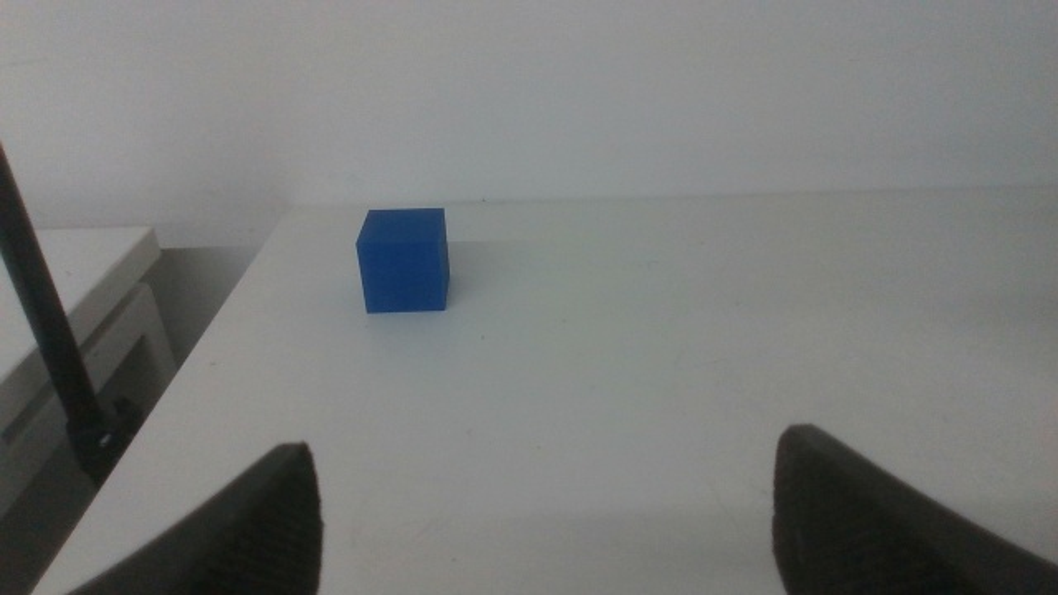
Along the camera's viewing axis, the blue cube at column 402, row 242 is 18 inches out.
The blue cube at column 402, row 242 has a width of 2 inches.
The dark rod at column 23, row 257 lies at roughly 16 inches from the camera.
